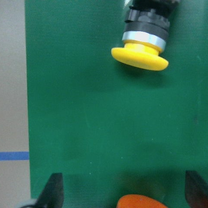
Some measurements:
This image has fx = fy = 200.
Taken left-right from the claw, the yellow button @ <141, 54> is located 1.0 centimetres right.
